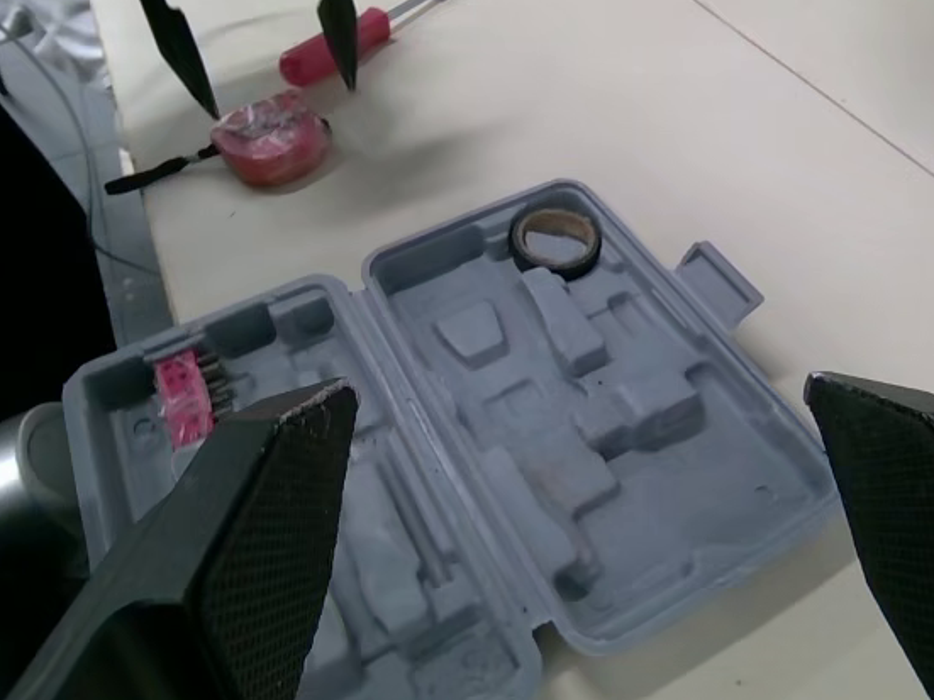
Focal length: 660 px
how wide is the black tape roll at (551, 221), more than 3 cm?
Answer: Yes
